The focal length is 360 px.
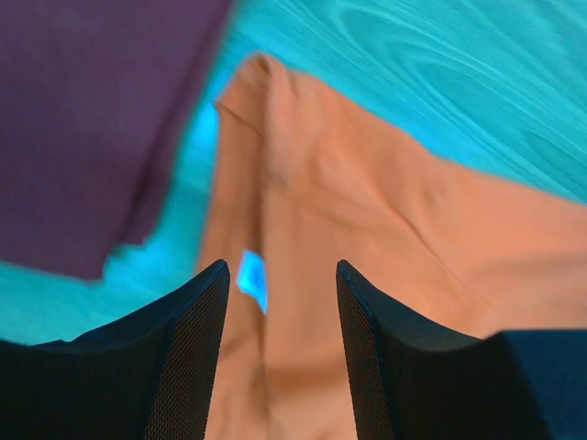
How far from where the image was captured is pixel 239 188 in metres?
0.21

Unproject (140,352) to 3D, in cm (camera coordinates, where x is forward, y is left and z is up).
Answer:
(6.4, 2.8, -2.3)

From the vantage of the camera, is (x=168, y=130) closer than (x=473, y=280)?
Yes

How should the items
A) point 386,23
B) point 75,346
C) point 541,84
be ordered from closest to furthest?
point 75,346, point 386,23, point 541,84

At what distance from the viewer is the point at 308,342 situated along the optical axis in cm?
24.3

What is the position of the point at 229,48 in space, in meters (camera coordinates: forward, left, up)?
(0.198, 0.037, 0.098)

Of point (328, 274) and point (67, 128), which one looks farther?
point (328, 274)

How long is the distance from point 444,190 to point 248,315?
0.15 m

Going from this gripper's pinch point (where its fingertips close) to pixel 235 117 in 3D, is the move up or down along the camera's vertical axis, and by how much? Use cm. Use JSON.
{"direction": "up", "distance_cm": 8.0}

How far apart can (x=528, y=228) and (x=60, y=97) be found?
1.003ft

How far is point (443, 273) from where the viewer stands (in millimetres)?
252

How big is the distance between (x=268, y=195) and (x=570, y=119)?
0.707 feet

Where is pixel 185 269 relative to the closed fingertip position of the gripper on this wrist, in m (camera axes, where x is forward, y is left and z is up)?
(0.070, 0.061, -0.009)

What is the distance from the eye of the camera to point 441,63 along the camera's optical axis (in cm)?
22.1

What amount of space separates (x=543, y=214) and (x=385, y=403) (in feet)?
0.83

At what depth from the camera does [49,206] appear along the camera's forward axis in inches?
7.45

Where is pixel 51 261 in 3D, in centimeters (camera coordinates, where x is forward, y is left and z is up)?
(19.9, 13.7, -2.1)

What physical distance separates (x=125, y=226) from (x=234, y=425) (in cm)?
15.3

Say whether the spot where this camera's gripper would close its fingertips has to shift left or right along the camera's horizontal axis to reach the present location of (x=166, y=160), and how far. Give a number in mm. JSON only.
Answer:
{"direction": "left", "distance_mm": 66}

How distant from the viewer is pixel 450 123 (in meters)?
0.23

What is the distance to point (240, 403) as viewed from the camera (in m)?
0.24

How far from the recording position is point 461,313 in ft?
0.86

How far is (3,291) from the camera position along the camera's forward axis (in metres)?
0.20

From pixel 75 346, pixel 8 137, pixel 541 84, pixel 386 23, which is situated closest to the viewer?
pixel 75 346

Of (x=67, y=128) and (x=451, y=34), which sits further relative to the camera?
(x=451, y=34)

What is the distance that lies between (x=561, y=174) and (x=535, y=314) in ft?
0.35

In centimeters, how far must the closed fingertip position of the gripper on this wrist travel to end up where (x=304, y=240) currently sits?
8.0
